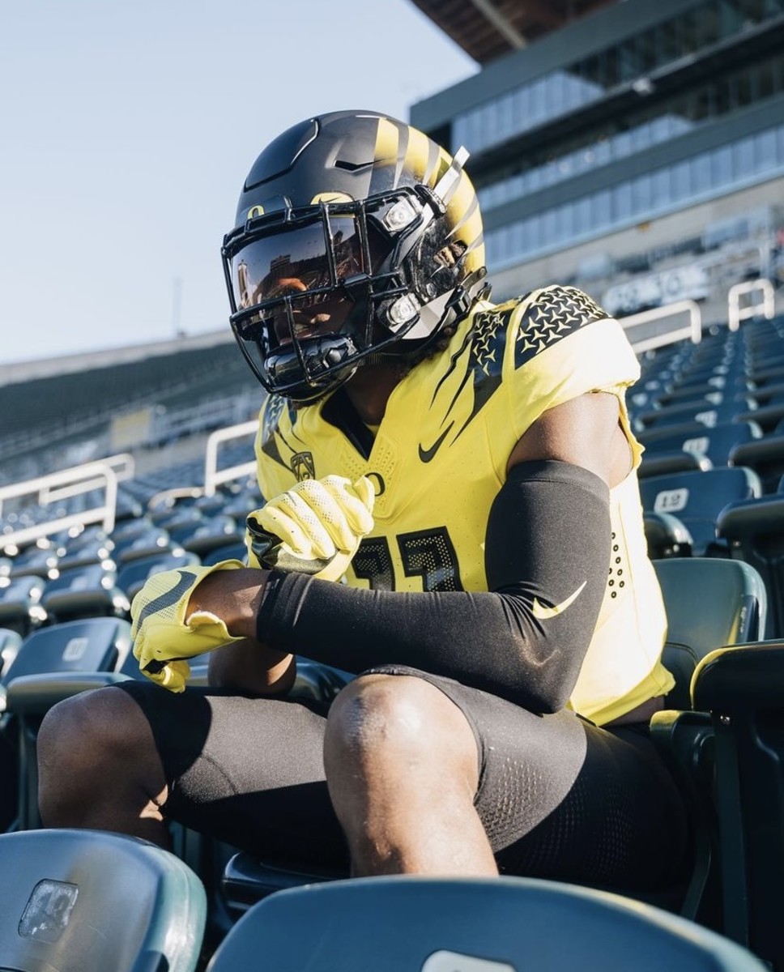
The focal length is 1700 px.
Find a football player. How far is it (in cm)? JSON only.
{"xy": [400, 560], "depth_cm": 190.3}
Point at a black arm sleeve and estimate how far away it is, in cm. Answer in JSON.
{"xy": [479, 624], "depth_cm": 162.5}
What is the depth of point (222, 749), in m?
1.784
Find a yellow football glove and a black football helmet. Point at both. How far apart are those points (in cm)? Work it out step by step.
Yellow football glove: at (312, 526), depth ~ 173.7 cm
Black football helmet: at (350, 251), depth ~ 192.6 cm
Offset in the image plane ~ 31.0 cm
Depth offset = 192.6 - 173.7 = 18.9 cm
Total distance = sqrt(offset in the image plane**2 + depth offset**2) = sqrt(31.0**2 + 18.9**2) = 36.3 cm
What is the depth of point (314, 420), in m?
2.030
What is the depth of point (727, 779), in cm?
161.0
